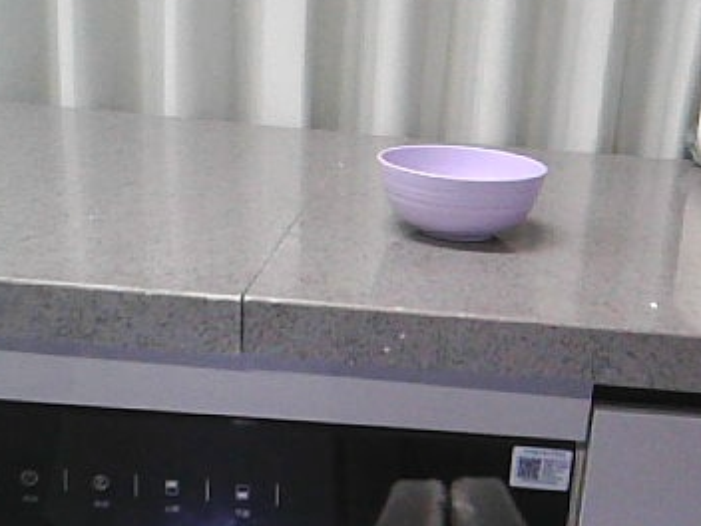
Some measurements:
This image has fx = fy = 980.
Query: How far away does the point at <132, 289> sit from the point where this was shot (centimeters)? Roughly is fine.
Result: 63cm
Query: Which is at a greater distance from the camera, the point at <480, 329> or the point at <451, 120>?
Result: The point at <451, 120>
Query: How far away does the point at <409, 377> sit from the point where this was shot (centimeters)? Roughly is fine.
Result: 63cm
